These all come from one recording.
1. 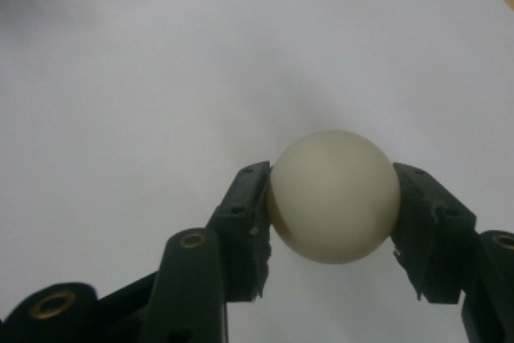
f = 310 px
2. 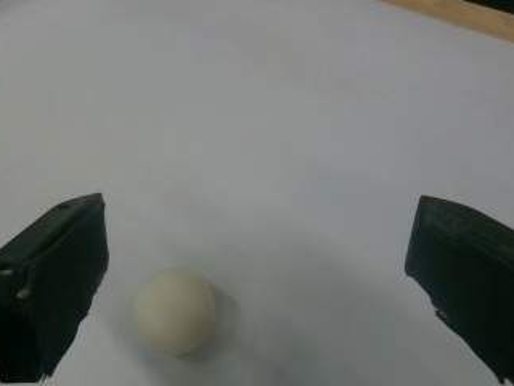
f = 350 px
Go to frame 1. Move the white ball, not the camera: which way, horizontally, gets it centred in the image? left
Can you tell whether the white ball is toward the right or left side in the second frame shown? left
